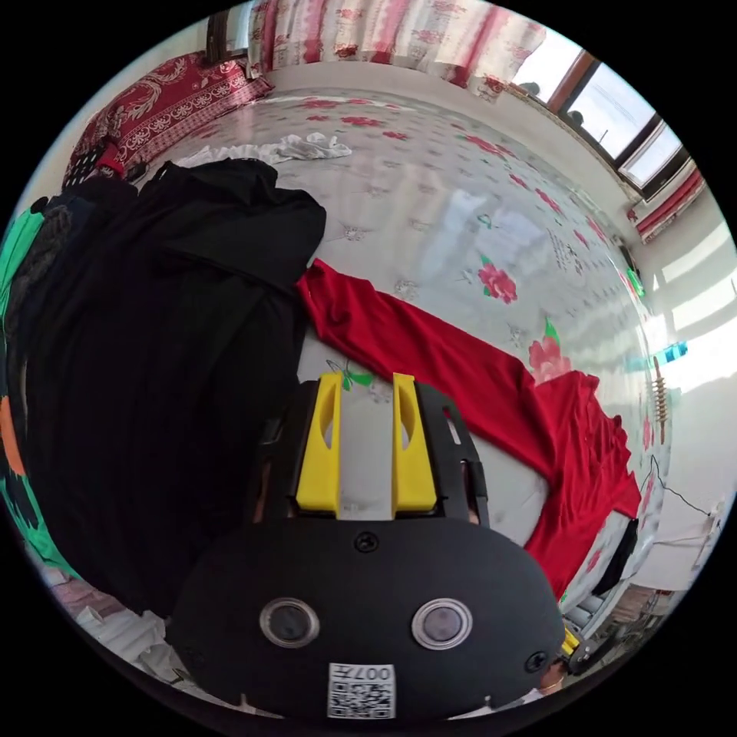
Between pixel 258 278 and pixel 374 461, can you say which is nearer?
pixel 258 278

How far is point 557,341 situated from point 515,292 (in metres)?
0.140

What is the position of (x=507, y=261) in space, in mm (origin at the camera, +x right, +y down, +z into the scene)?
(285, -241, 366)

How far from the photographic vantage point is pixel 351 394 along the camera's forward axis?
0.858 ft

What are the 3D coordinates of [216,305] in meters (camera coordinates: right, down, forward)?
(-0.146, -0.065, 0.164)

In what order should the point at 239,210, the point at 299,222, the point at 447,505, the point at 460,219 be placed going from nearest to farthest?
the point at 447,505 < the point at 239,210 < the point at 299,222 < the point at 460,219

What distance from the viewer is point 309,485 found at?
0.064m

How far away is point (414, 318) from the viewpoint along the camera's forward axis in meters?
0.286

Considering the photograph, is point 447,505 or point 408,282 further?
point 408,282

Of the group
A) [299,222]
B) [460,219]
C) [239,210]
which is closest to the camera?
[239,210]

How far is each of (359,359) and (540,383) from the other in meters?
0.316

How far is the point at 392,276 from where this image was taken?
0.306 meters

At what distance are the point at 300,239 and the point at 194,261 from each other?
14.6 cm

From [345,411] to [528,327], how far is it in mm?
358

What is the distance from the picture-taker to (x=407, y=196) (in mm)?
365

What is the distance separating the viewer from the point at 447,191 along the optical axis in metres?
0.397

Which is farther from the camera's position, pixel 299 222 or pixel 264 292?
pixel 299 222

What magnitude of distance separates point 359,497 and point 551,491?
34.1cm

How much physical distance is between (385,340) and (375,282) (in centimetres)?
9.3

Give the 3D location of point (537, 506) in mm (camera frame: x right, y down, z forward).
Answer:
(282, 224, 262)

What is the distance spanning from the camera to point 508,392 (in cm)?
28.7

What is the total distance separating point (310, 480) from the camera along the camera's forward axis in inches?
2.59

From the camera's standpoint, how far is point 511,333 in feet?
1.056
